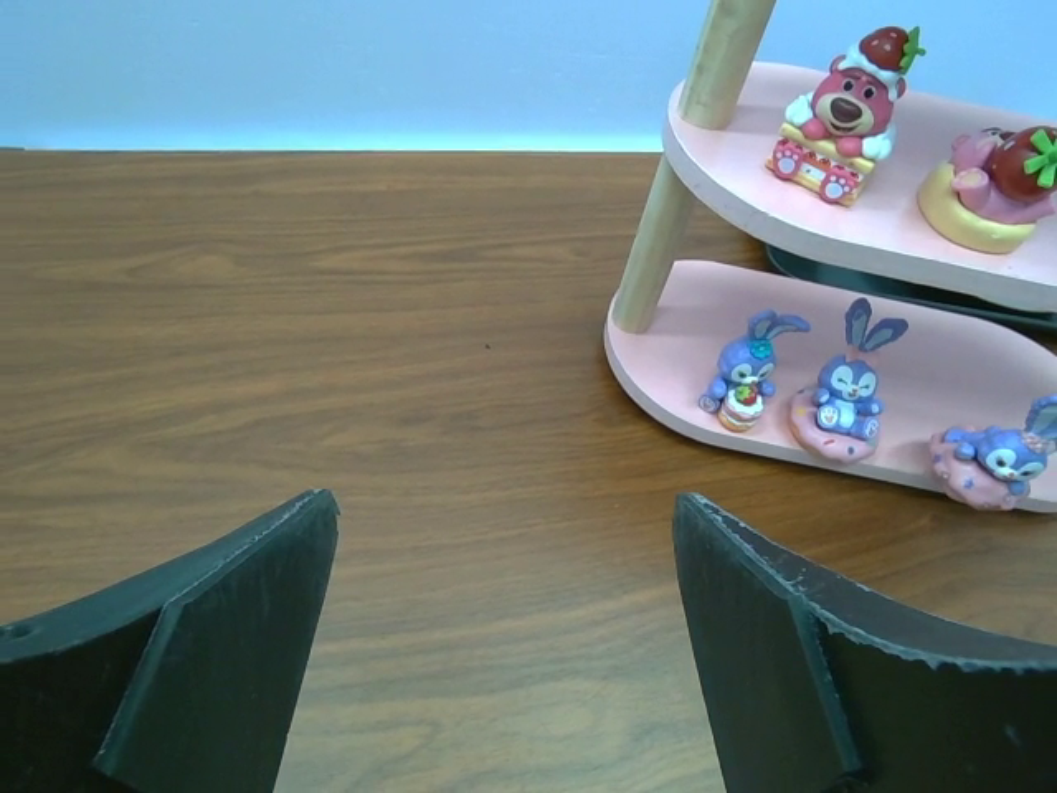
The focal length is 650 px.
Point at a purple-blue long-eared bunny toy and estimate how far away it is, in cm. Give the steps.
Location: (747, 359)
Endpoints: (723, 347), (769, 373)
Apparent span = √((769 - 723)² + (373 - 347)²) = 53 px
True span ≈ 3.4 cm
Distance = focal length × true span / apparent span = 650 × 3.4 / 53 = 41.7 cm
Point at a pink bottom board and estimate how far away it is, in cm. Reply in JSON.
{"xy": [960, 370], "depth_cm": 49.9}
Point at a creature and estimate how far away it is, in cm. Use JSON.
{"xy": [849, 408], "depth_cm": 42.0}
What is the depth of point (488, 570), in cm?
38.3
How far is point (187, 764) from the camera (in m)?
0.084
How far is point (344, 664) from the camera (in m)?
0.341
